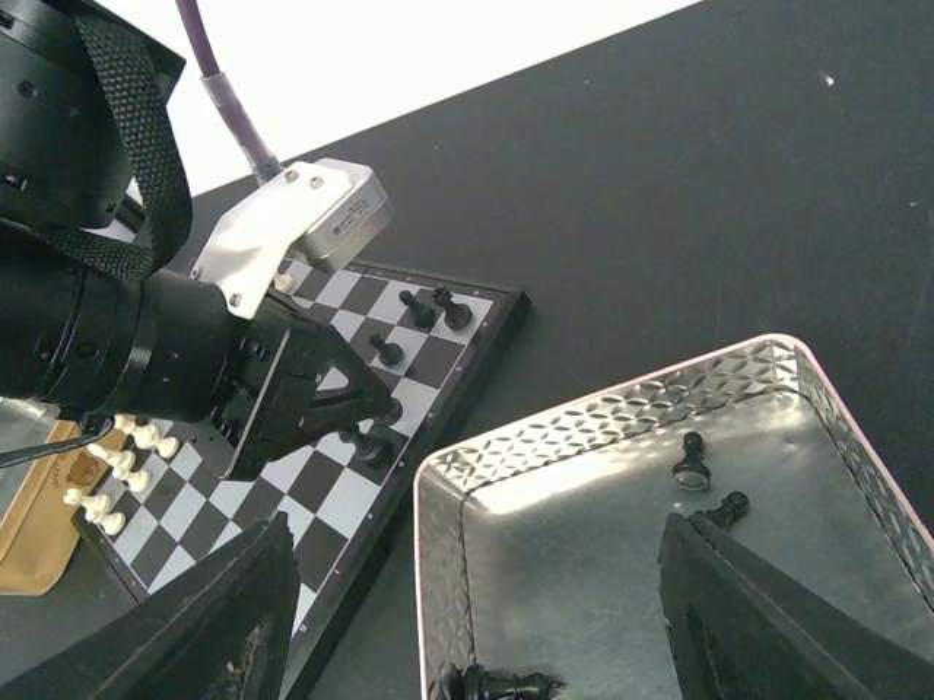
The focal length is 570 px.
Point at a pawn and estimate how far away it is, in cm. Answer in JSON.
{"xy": [458, 314], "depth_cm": 34.3}
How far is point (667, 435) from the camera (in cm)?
26.3
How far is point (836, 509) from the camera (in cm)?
21.6
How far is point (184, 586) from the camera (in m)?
0.068
